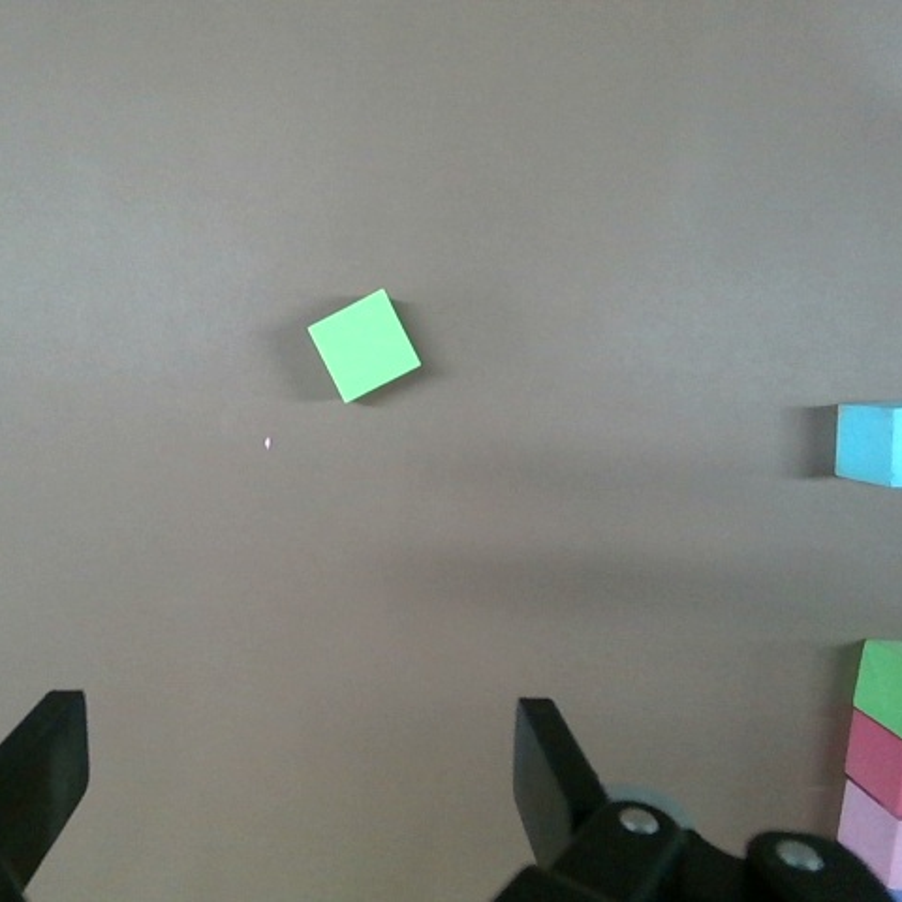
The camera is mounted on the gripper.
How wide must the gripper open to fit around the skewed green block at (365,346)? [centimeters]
The skewed green block at (365,346): about 6.4 cm.

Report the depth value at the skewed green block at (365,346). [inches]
Roughly 20.4 in from the viewpoint.

